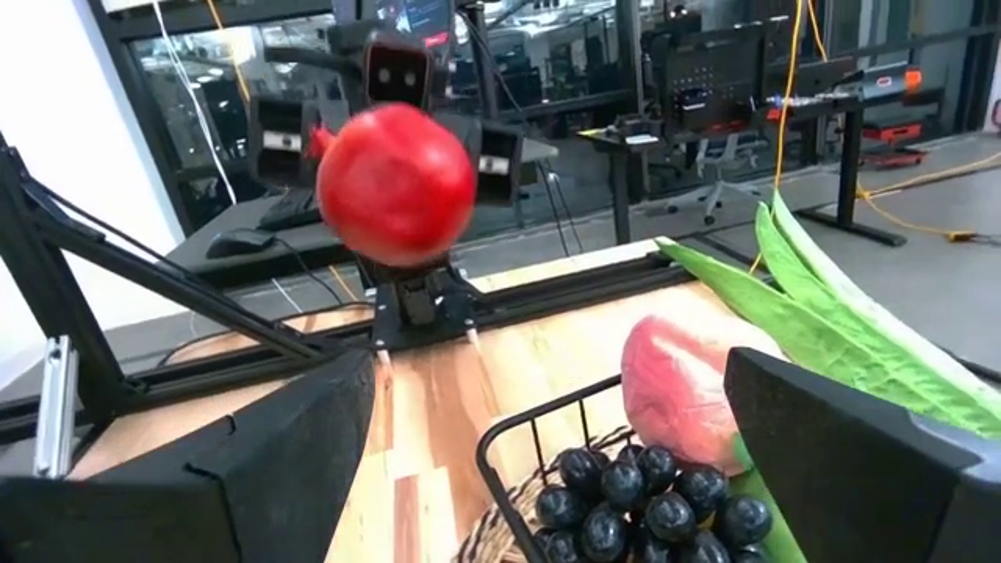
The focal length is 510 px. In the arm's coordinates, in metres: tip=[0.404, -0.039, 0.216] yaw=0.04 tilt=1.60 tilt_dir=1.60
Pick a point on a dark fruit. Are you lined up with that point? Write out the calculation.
Dark fruit: pixel (673, 524)
Where the gripper would land if lowered straight down: below the image
Gap right in the image ≈ 0.035 m
Gap up in the image ≈ 0.047 m
Image right, in the arm's axes = (cos(yaw), sin(yaw)) = (cos(0.04), sin(0.04)) = (0.999, 0.040)
Image up, in the arm's axes = (-sin(yaw), cos(yaw)) = (-0.040, 0.999)
Move = gap right × image right + gap up × image up = 0.035 × (0.999, 0.040) + 0.047 × (-0.040, 0.999) = (0.033, 0.048) m
Target = tip + move = (0.404, -0.039) + (0.033, 0.048) = (0.437, 0.009) m
Length of the move = √(0.033² + 0.048²) = 0.058 m
Lined up (within 0.02 m)? 0.058 ≥ 0.02, so no
